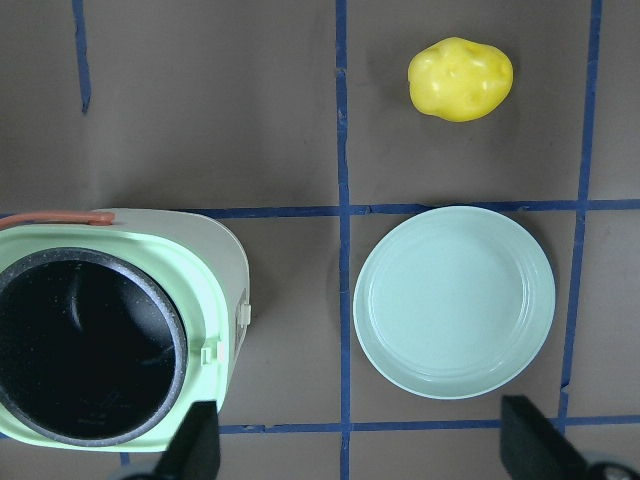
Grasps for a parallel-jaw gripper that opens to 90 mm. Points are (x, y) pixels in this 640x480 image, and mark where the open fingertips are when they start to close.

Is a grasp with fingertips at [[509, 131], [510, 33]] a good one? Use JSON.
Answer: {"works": false, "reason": "slips"}

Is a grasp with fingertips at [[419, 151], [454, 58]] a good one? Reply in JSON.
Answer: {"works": false, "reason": "finger_hits_object"}

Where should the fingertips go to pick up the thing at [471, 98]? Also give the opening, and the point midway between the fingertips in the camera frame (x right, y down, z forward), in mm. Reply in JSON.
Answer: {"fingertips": [[441, 132], [466, 32]], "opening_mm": 90, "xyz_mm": [117, -141, 423]}

